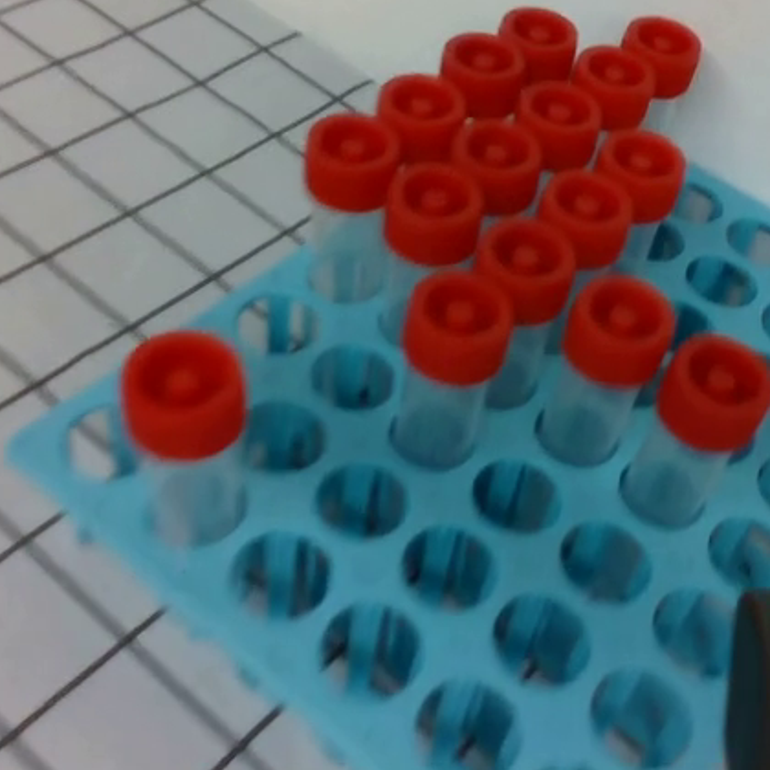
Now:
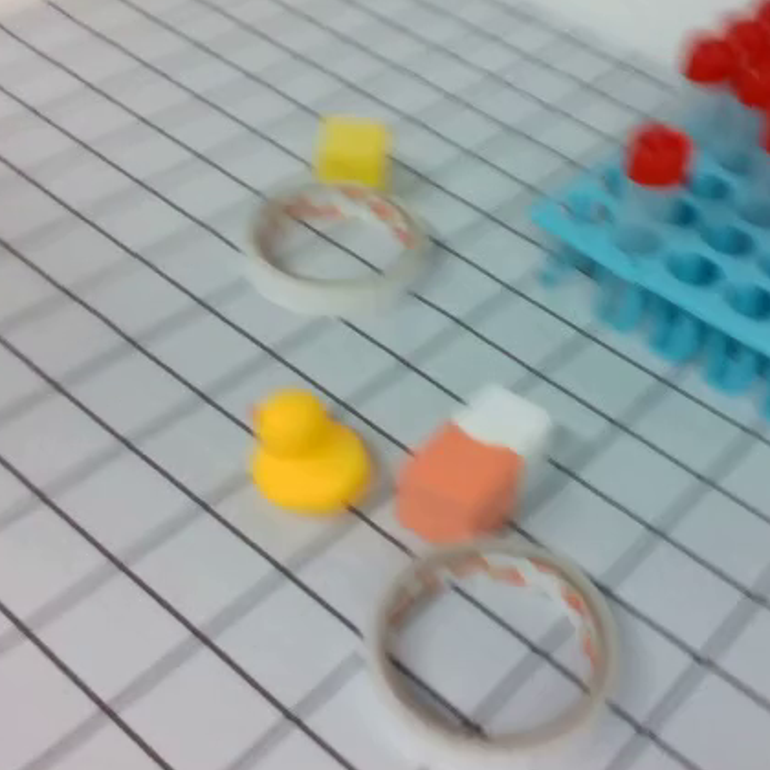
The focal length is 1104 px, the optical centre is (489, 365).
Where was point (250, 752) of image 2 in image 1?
out of view
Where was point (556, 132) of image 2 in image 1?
[199, 217]
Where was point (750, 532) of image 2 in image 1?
out of view
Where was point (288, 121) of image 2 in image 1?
out of view
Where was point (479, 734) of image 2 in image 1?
out of view
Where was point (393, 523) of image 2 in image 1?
out of view
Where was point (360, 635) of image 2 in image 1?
out of view
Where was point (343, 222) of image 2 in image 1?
out of view
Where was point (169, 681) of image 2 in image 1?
out of view
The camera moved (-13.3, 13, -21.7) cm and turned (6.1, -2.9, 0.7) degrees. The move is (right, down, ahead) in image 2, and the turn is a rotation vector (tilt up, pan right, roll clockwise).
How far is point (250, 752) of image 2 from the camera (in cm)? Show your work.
Match in image 1: out of view, so can't triangulate
Estimated depth ≈ 36.9 cm
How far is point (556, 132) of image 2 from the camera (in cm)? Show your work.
Match in image 1: (199, 217)
Lens distortion: small
With the camera's turn undone = (199, 217) rotated by (-6.1, 2.9, -0.7) degrees = (259, 340)
Parallax in x = 259 - 556 = -297 px
Pixels from centre = 259 - 489 = -230 px
Depth = (focal length × move right - pixels from centre × move ahead) / parallax = (1104 × (-13.3) - (-230) × (-21.7)) / (-297) = (-14683.2 - 4991) / (-297) = -19674.2 / (-297) = 66.2 cm
